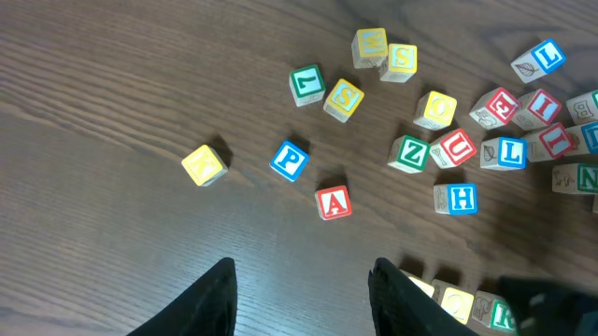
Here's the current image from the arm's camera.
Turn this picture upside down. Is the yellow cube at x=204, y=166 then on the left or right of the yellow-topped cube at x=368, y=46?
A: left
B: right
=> B
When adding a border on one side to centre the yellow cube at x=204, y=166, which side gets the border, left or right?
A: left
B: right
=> A
